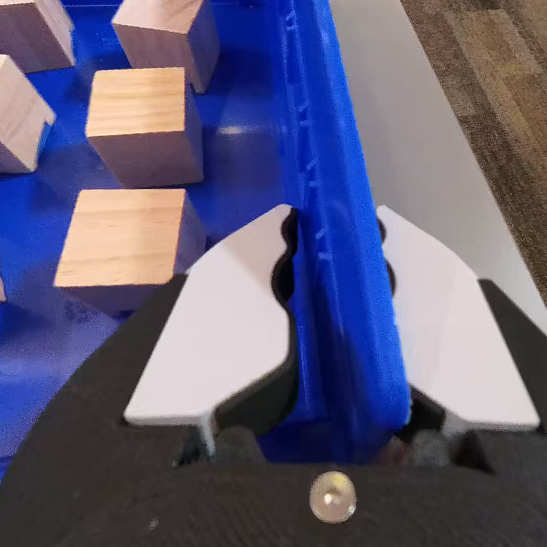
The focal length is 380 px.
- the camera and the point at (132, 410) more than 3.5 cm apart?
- yes
